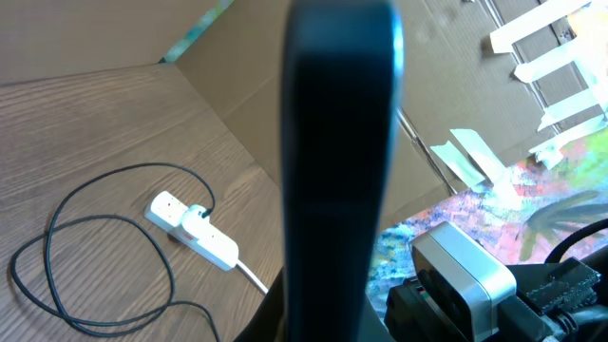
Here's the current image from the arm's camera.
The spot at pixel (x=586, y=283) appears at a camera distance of 12 centimeters.
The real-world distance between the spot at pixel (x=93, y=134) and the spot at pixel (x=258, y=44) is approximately 48 centimeters.
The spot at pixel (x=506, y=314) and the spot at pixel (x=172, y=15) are 77 centimeters apart.
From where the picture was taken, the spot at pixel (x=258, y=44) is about 84 centimeters away.
